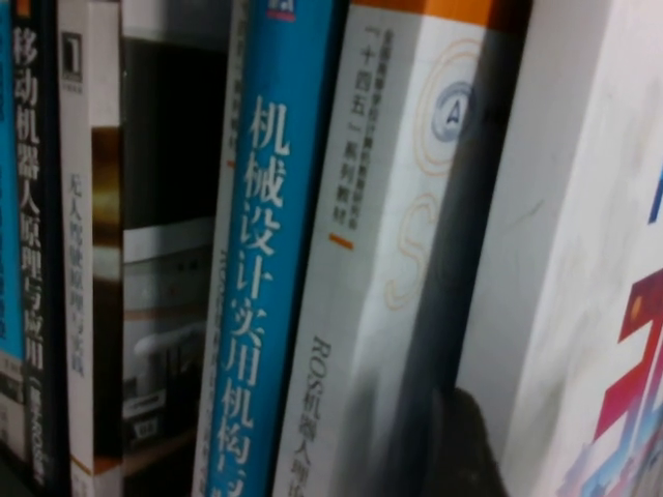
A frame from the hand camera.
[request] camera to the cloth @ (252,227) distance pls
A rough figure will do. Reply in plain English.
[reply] I can't spot any cloth.
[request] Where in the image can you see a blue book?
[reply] (263,259)
